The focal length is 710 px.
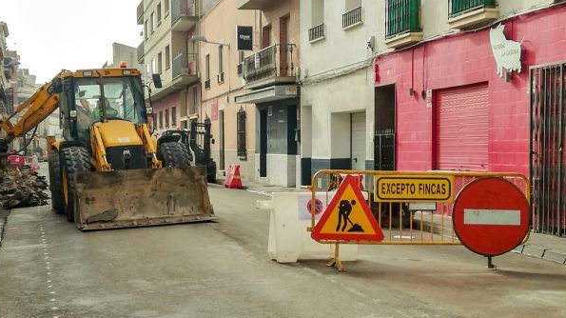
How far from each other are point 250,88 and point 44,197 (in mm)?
10283

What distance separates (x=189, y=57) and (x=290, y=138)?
15.8 metres

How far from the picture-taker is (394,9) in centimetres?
1655

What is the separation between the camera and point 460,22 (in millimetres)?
13755

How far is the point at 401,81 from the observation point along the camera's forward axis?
1665 cm

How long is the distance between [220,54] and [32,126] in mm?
16345

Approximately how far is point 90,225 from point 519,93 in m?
7.83

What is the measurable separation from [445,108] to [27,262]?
9427 millimetres

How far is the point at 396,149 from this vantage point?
56.1ft

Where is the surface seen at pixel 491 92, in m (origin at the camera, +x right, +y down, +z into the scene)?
(3.91, -1.24, 13.36)

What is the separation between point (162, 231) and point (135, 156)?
8.64 feet

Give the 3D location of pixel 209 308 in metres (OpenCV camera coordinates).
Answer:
(-0.65, 1.33, 6.26)

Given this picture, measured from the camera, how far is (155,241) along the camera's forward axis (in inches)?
420

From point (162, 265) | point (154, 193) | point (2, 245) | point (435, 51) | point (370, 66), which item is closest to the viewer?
point (162, 265)

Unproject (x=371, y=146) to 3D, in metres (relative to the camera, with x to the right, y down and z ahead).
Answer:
(2.29, -0.33, 18.37)

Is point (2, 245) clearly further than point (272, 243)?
Yes

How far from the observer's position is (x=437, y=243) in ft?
28.3

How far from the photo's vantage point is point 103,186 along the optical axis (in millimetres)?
12361

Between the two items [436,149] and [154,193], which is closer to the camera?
[154,193]

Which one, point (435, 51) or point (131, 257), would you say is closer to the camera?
point (131, 257)

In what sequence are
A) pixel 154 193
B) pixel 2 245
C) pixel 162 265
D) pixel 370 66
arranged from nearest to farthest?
pixel 162 265 → pixel 2 245 → pixel 154 193 → pixel 370 66

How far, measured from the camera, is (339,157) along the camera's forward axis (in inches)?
832

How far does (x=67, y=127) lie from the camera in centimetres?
1491
